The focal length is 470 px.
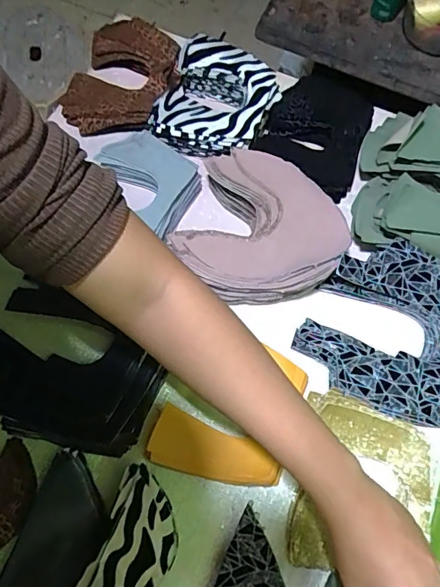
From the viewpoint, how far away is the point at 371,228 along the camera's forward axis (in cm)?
55.7

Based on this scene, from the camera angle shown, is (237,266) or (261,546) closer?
(261,546)

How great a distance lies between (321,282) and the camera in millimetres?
532

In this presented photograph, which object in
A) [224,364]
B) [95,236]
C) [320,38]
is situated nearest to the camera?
[95,236]

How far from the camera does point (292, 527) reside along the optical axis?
1.472 ft

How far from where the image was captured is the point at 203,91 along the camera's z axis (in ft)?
2.145

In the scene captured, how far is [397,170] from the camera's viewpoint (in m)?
0.581

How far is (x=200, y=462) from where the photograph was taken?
0.453 meters

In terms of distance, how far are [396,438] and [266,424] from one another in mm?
219

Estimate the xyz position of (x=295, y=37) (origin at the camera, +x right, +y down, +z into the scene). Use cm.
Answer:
(11.8, -40.3, 73.6)

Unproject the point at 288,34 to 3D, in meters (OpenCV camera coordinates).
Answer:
(0.108, -0.410, 0.741)

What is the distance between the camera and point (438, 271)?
20.97 inches

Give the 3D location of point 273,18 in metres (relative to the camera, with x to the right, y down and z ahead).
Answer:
(0.085, -0.441, 0.751)

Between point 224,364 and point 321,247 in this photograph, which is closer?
point 224,364

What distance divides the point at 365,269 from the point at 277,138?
227 millimetres

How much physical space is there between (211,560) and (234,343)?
9.69 inches

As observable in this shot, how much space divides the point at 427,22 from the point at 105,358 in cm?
67.6

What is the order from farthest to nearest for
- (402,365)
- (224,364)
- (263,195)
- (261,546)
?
(263,195)
(402,365)
(261,546)
(224,364)

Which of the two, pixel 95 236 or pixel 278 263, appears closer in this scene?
pixel 95 236

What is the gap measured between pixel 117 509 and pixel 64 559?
76 mm

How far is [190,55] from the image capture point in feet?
2.036

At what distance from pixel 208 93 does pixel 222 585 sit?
0.590 meters

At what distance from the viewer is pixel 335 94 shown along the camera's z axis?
24.76 inches
